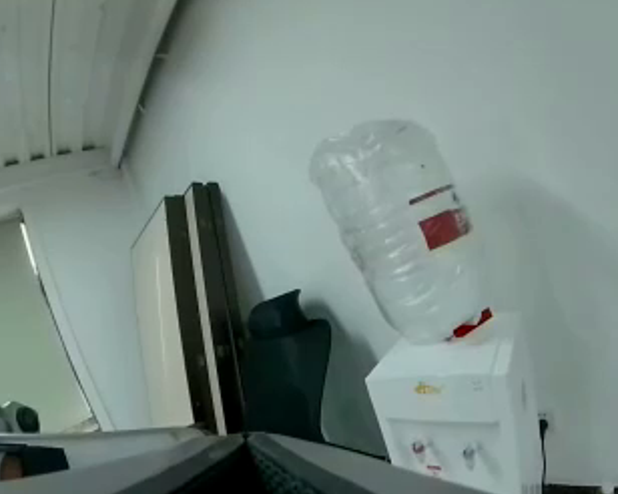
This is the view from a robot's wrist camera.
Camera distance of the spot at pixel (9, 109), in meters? Approx. 1.392 meters
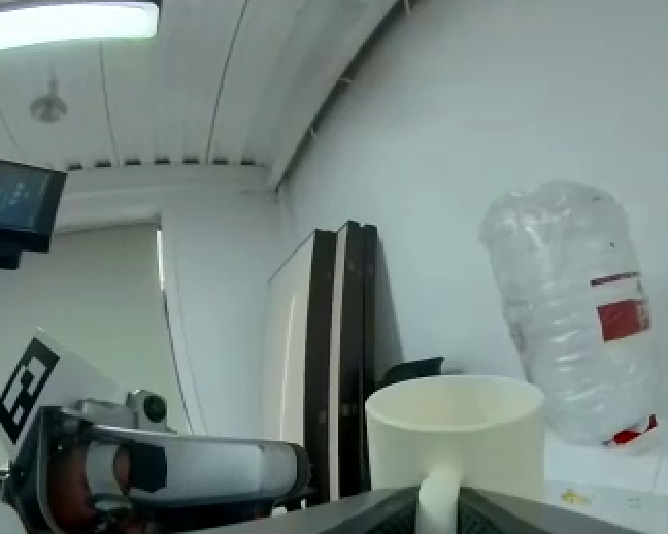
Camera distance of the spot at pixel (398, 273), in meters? Approx. 1.446 meters
